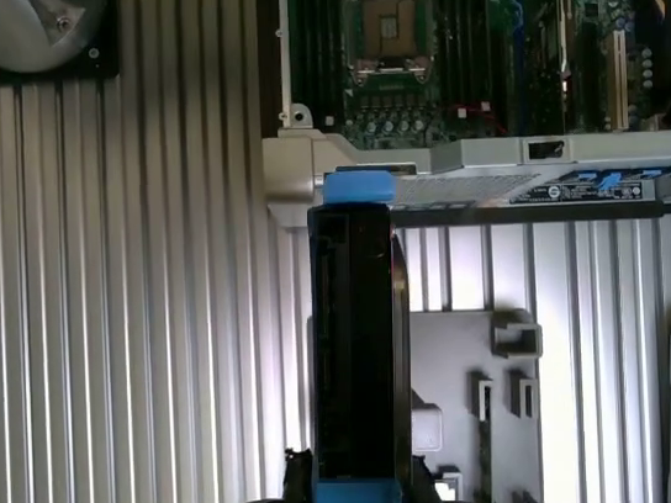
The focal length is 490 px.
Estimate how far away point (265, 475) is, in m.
0.452
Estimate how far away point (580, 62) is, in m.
0.430
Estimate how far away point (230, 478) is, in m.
0.453
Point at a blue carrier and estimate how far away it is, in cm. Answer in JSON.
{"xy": [360, 188], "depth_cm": 11.8}
